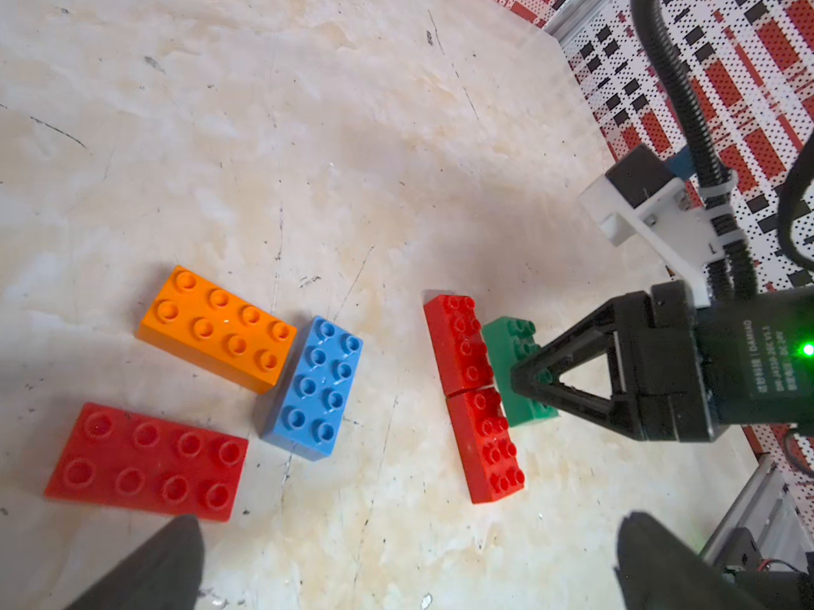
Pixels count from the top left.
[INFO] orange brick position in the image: <216, 328>
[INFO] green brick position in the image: <504, 351>
